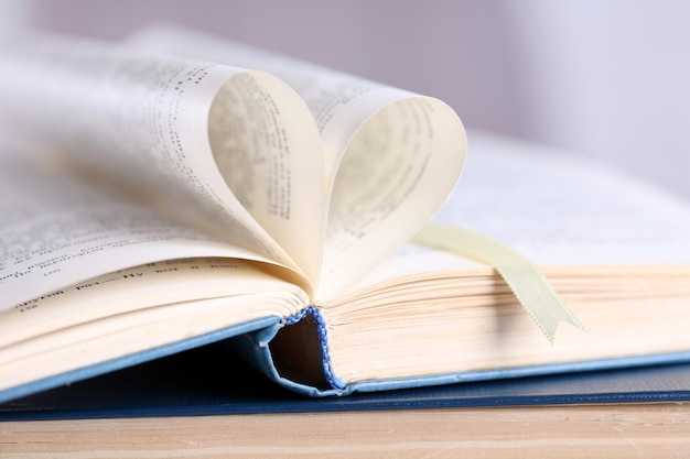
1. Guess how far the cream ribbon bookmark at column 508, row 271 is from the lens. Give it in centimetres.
approx. 31.3 cm
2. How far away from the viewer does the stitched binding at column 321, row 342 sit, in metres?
approx. 0.294 m
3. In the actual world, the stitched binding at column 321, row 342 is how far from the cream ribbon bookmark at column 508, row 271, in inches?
approx. 2.0 in
